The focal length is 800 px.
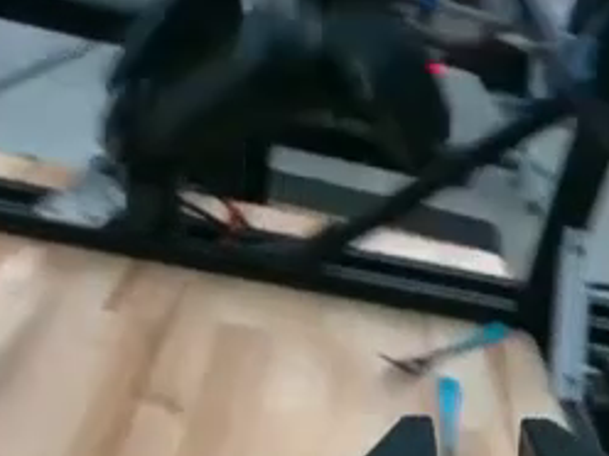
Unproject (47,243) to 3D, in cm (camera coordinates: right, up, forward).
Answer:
(-21.3, -1.5, 70.4)

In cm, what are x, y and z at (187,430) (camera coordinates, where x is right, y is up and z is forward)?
(-7.2, -12.7, 50.1)

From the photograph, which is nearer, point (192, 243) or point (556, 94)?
point (556, 94)

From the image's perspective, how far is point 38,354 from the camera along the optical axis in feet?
1.817

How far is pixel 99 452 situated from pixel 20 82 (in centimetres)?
372.0

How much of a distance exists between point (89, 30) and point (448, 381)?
0.688 meters

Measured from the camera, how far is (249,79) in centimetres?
33.5

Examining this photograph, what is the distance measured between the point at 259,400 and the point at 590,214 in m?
0.328

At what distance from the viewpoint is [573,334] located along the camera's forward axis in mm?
640

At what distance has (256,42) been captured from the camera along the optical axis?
32.7 cm

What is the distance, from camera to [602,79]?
62.6cm

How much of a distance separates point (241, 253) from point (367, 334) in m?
0.136

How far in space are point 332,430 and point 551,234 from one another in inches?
11.17

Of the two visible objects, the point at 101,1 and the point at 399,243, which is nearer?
the point at 399,243

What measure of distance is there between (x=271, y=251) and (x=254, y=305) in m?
0.066

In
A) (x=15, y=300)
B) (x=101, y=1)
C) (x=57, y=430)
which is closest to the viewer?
(x=57, y=430)

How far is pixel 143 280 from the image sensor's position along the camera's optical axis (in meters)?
0.674

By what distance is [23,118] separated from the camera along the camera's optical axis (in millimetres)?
3462

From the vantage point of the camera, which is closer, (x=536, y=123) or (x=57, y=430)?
(x=57, y=430)

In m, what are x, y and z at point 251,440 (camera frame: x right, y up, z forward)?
(-0.033, -0.135, 0.502)

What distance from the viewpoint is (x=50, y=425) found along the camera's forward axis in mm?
484

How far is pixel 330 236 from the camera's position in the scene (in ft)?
2.286

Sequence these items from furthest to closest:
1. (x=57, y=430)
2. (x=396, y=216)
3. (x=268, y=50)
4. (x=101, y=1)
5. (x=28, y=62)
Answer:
1. (x=28, y=62)
2. (x=101, y=1)
3. (x=396, y=216)
4. (x=57, y=430)
5. (x=268, y=50)
